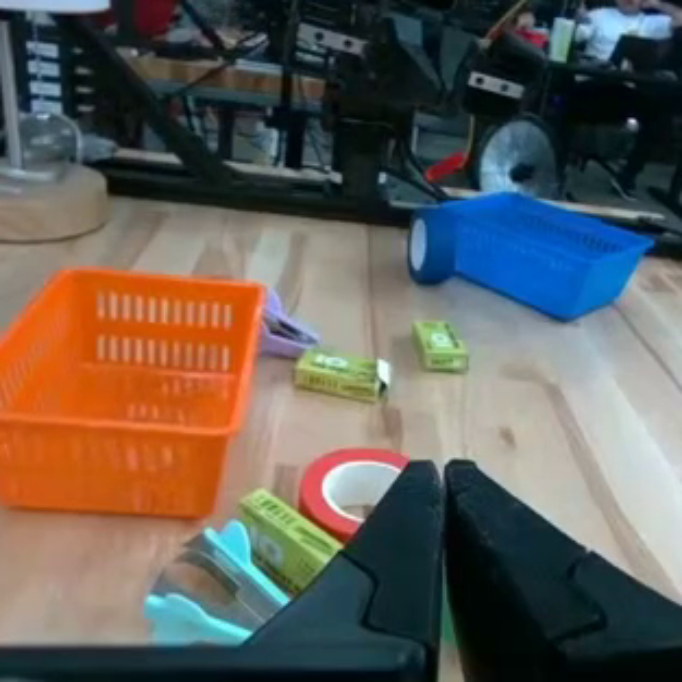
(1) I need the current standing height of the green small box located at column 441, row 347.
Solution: 1.5 cm
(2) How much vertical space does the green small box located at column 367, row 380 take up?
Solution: 1.6 cm
